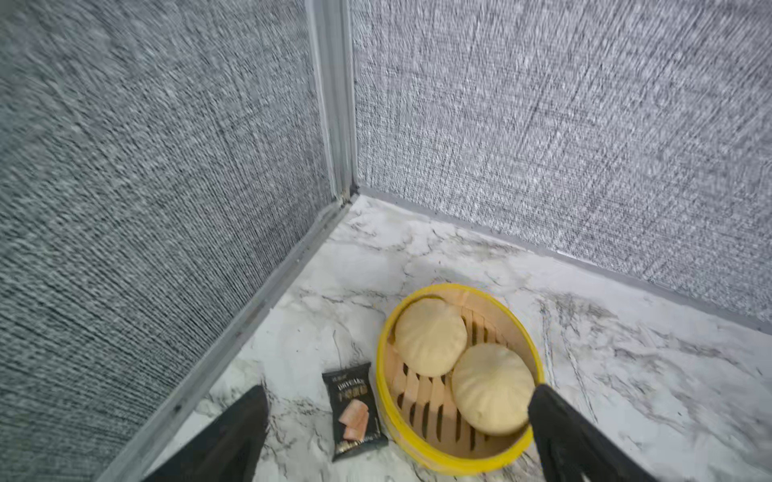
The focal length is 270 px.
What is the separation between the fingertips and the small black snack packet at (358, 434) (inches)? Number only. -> 8.0
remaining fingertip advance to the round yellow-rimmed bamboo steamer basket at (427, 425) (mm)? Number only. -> 98
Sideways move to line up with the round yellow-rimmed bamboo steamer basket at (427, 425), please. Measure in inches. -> right: 1.3
